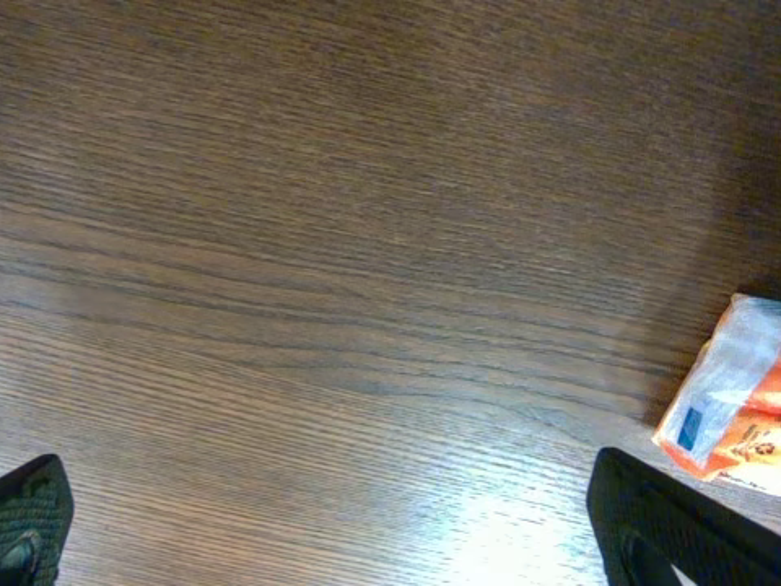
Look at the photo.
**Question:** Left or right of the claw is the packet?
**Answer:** right

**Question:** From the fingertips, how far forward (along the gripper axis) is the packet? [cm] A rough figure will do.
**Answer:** approximately 5 centimeters

